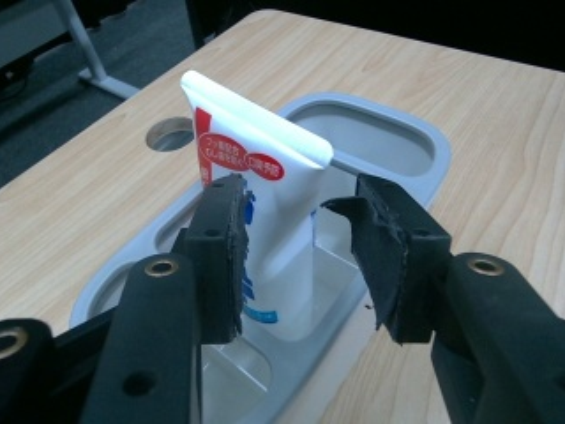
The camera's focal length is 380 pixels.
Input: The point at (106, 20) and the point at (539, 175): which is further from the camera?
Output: point at (106, 20)
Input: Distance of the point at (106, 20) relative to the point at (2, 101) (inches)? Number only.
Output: 29.9
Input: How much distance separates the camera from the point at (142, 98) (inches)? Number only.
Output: 15.8
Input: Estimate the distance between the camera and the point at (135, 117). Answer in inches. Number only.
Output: 14.9
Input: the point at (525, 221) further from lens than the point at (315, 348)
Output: yes
